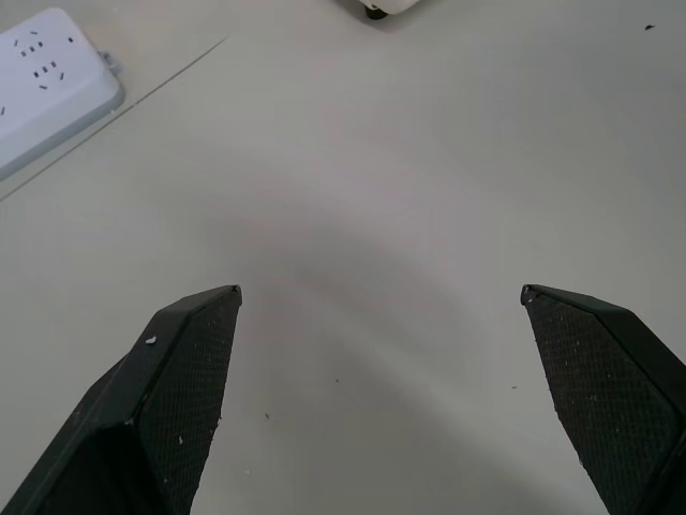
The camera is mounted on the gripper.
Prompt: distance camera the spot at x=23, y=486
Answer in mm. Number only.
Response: 53

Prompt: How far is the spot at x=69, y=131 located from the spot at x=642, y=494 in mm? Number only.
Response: 351

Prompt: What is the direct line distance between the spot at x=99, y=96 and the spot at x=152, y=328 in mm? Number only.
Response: 282

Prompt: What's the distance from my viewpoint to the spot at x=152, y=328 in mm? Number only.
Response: 73

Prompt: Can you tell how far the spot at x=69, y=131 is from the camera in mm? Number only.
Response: 291

